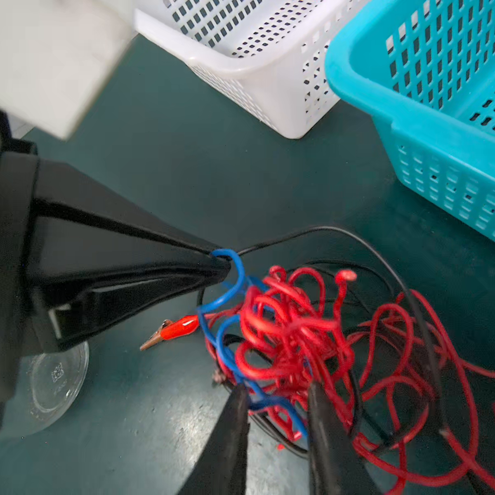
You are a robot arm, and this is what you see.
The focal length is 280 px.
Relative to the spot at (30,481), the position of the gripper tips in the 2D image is higher.
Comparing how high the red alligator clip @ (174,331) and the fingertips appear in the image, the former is higher.
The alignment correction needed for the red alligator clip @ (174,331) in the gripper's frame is 8.0 cm left and 7.3 cm down.
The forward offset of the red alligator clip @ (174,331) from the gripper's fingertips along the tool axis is 10.5 cm.
